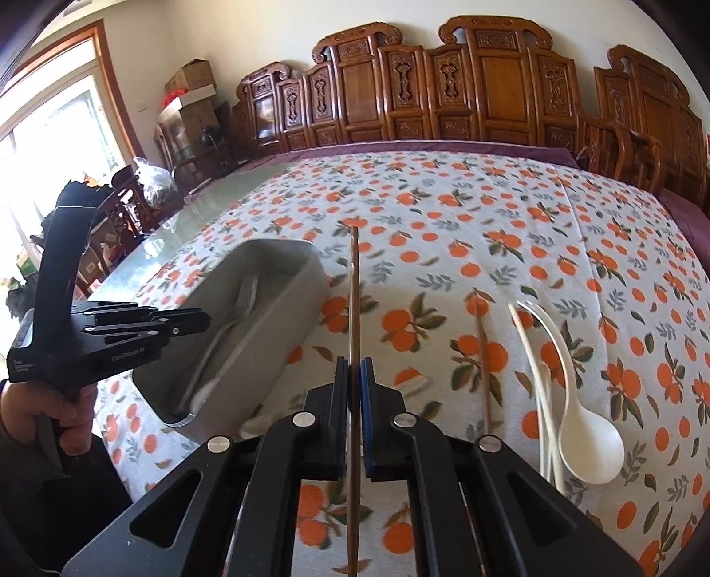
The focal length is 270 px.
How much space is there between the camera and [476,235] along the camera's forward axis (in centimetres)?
29.9

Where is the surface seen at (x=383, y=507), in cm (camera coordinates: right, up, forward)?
(1.9, -12.8, 13.3)

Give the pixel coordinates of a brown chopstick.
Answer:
(354, 289)

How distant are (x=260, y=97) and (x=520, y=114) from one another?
1.537 m

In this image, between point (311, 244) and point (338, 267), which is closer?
point (311, 244)

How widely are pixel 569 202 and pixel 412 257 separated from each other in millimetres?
301

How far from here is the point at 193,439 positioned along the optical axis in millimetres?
157

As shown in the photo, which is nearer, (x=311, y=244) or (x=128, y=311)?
(x=128, y=311)

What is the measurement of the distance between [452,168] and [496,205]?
0.583ft

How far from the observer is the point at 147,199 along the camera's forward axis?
137.7 cm

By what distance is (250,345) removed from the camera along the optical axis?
187 mm

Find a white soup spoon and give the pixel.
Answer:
(586, 444)

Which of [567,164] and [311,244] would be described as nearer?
[311,244]

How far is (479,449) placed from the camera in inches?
2.49

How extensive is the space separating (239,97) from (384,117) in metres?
1.144

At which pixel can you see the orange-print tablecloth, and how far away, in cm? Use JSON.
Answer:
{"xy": [444, 213], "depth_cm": 34.8}

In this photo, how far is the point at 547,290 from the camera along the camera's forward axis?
0.218 m

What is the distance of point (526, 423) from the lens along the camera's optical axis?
0.145 meters

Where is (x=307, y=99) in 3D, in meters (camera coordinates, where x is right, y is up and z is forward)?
(-0.261, 1.146, 1.245)

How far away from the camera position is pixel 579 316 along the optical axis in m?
0.187
